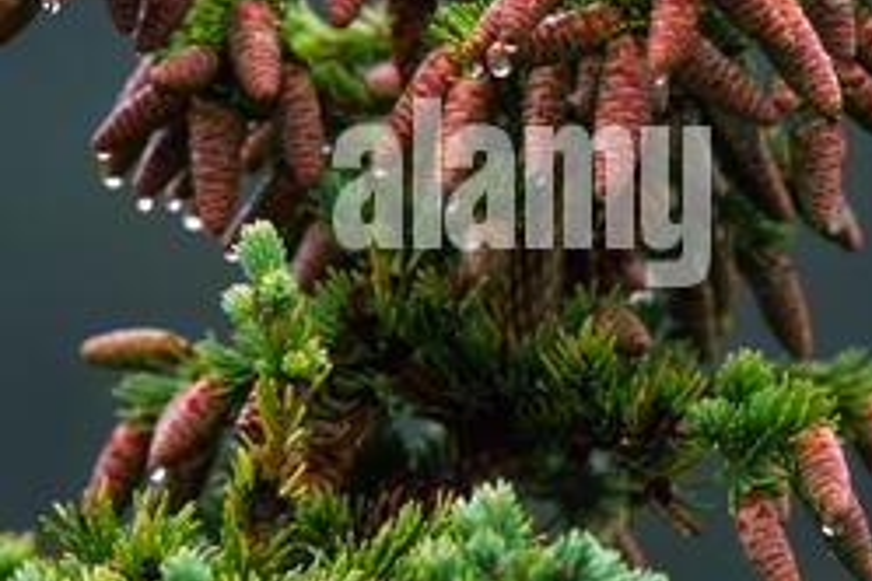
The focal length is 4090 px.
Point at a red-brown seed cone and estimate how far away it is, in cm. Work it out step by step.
Location: (621, 117)
Endpoints: (611, 197), (628, 36)
Size in pixels = sqrt((628 - 611)^2 + (197 - 36)^2) = 162 px
Real size: about 4.7 cm
Distance = focal length * real size / size in pixels = 4090 * 4.7 / 162 = 118.7 cm
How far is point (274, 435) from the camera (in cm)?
120.3
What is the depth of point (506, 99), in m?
1.24
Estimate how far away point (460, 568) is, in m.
1.11
